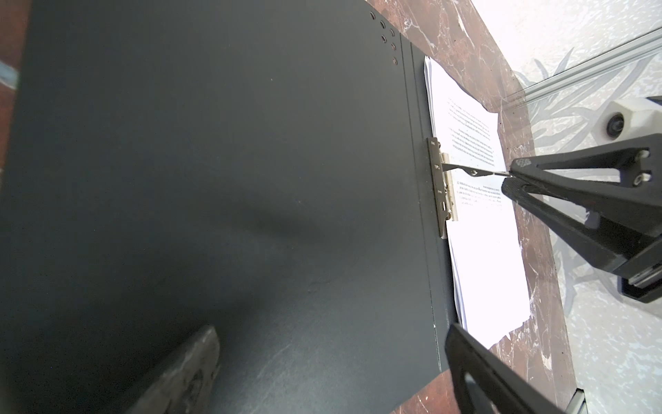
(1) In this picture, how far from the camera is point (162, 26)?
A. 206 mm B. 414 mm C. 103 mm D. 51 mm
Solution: C
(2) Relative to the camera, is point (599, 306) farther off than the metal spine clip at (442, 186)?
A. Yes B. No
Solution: A
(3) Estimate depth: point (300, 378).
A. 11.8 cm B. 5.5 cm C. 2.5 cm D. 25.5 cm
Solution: A
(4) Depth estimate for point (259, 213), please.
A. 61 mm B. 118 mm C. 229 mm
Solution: B
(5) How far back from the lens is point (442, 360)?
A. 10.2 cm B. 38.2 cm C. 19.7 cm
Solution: C
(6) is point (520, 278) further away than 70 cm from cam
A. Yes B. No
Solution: B
